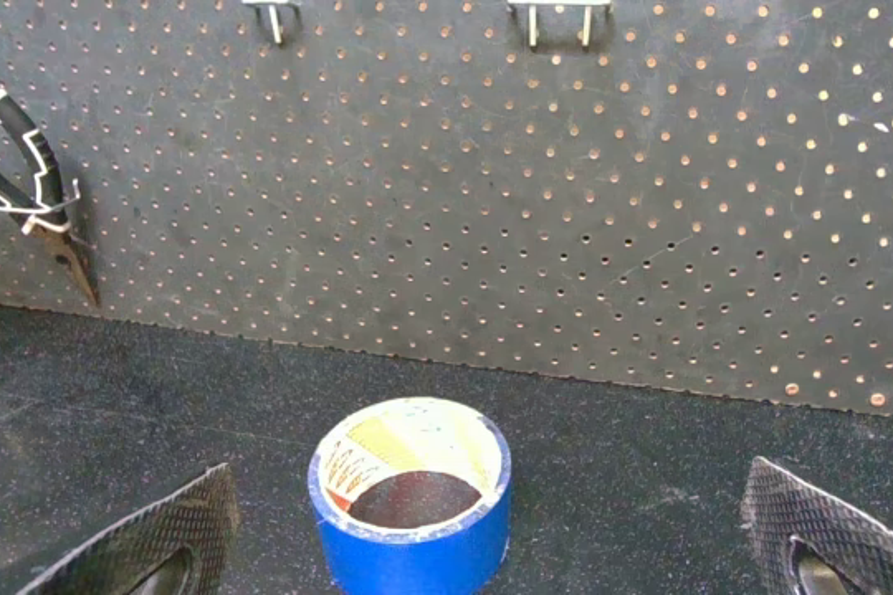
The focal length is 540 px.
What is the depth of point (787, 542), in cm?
8.5
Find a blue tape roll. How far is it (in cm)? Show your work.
Position in the image: (437, 559)
Endpoints: (311, 496), (510, 496)
Size in the image = 510 - 311 = 199 px
Real size: about 8.7 cm
Depth = focal length * real size / size in the image = 540 * 8.7 / 199 = 23.6 cm
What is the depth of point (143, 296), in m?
0.433
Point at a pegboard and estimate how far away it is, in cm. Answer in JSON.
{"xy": [695, 207], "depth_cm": 31.8}
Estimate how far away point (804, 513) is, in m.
0.080
